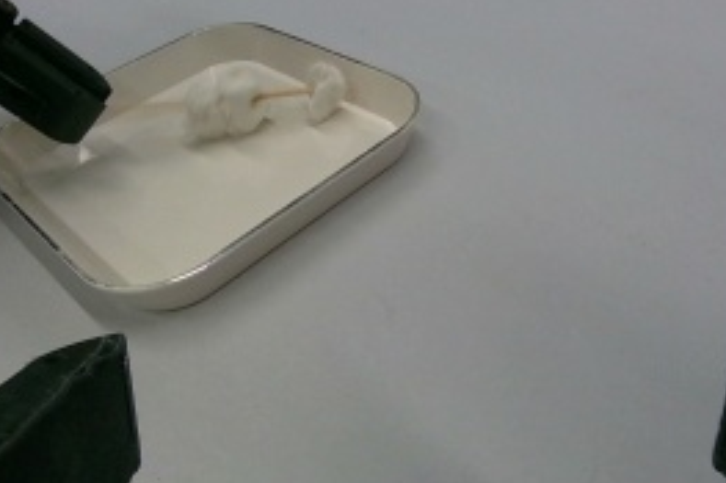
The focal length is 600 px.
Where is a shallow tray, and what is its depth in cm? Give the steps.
Location: (147, 211)
Edges: (33, 249), (379, 71)
Apparent span = sqrt((379 - 33)^2 + (249 - 71)^2) = 389 px
Actual span ≈ 16.0 cm
Distance = focal length * actual span / apparent span = 600 * 16.0 / 389 = 24.7 cm
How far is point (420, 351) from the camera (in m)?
0.182
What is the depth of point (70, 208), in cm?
24.7
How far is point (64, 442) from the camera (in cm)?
7.1
